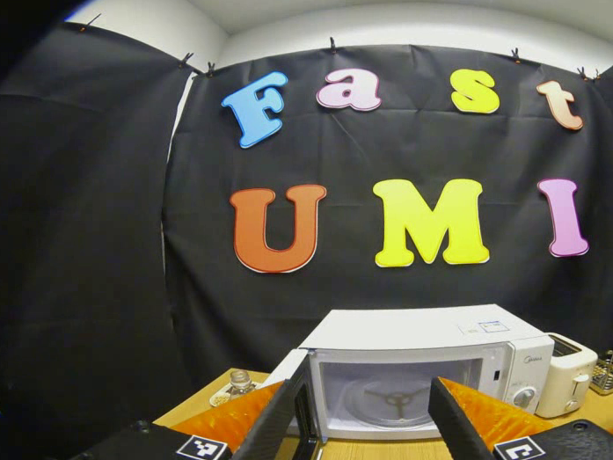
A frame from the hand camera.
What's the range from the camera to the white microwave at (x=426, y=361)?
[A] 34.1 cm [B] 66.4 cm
[A]
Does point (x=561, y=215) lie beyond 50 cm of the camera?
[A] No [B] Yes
[B]
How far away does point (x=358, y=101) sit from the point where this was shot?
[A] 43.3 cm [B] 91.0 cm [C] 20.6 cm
[B]
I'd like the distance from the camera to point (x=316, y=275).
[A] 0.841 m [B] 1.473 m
[A]
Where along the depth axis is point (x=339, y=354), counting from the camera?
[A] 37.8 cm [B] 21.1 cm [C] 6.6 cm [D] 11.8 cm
[A]
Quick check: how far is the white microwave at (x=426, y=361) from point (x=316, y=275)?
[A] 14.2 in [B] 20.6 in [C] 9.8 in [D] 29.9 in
[B]
